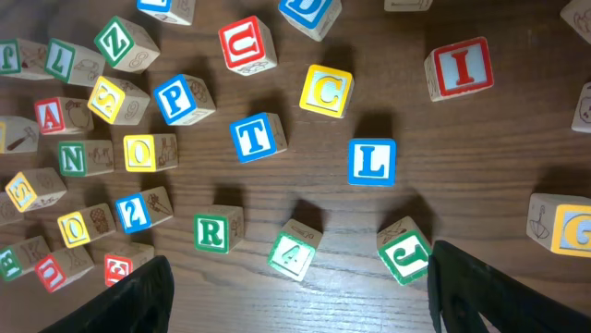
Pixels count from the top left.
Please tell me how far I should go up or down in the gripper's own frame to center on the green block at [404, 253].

The TCP, moving up or down in gripper coordinates to center on the green block at [404, 253], needs to go 64 mm down.

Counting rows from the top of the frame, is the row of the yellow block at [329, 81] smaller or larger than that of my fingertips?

The row number is smaller for the yellow block at [329, 81].

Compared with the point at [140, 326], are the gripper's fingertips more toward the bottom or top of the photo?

The gripper's fingertips are nearer the top of the photo than the point at [140, 326].

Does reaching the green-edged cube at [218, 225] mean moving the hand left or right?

Hmm, left.

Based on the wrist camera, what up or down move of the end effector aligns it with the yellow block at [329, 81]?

Looks like 39 mm up.

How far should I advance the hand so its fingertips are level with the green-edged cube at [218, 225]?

I'd say 119 mm.

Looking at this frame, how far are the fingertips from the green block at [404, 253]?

Estimated at 129 mm.

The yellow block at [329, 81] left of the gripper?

no

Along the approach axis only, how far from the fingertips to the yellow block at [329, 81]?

Roughly 130 mm.

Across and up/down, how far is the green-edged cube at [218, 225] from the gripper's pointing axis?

The gripper should go 58 mm left and 67 mm down.

